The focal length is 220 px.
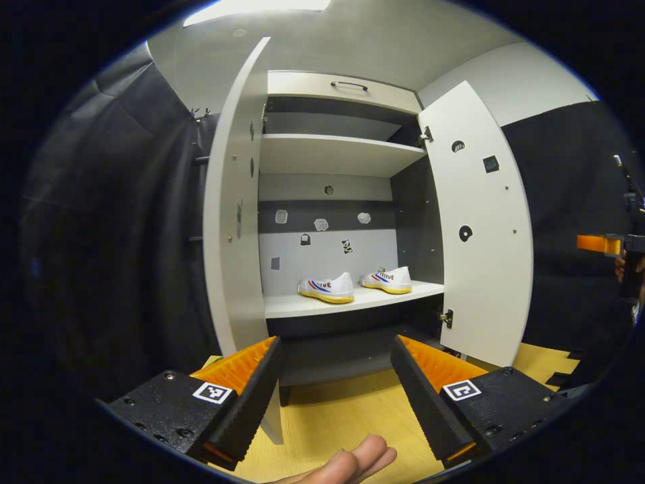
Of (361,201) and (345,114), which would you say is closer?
(345,114)

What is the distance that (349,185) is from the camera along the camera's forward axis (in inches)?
28.64

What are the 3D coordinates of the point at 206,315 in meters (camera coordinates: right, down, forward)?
(-0.496, 0.350, 0.766)

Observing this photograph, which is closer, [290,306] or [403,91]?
[290,306]

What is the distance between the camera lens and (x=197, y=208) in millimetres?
829

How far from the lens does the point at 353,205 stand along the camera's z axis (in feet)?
2.38

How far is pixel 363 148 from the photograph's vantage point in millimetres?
529

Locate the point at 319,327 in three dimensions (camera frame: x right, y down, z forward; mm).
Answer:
(-13, 315, 650)

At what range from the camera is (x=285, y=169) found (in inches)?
25.79

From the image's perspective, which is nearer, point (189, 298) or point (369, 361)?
point (369, 361)

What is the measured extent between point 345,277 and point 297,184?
16.46 inches

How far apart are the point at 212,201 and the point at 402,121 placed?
692 mm

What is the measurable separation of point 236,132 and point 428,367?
278mm

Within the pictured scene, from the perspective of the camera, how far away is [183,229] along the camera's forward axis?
77.3 centimetres

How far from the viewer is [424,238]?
1.897 ft

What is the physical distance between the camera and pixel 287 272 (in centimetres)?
67.5

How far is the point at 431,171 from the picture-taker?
0.52 m

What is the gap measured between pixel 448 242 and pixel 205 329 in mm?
966

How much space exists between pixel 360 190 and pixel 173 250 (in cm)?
77.3

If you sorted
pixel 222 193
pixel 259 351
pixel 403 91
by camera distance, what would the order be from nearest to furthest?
pixel 259 351 → pixel 222 193 → pixel 403 91

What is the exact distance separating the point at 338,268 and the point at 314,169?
0.38 meters

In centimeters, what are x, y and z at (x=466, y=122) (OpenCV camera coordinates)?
(33.4, -32.6, 34.3)

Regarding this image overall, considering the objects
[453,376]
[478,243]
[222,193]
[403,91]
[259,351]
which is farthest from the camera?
[403,91]
